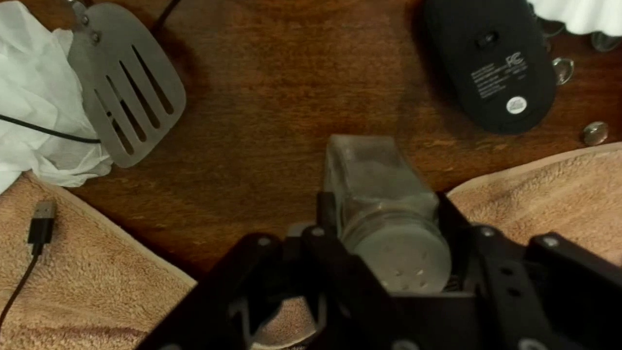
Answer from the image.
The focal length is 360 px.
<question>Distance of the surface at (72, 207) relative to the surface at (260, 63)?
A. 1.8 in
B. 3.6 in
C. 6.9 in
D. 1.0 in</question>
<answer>C. 6.9 in</answer>
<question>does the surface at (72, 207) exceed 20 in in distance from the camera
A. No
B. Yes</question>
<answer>A. No</answer>
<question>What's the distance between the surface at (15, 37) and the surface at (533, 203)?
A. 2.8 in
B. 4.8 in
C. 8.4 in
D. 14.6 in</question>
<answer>D. 14.6 in</answer>
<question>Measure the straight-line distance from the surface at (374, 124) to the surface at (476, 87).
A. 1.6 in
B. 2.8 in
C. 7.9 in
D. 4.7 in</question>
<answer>B. 2.8 in</answer>
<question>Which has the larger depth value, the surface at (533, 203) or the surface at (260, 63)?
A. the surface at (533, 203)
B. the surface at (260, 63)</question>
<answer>A. the surface at (533, 203)</answer>
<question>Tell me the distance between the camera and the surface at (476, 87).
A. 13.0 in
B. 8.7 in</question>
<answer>B. 8.7 in</answer>
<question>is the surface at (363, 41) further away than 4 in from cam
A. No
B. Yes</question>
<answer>B. Yes</answer>
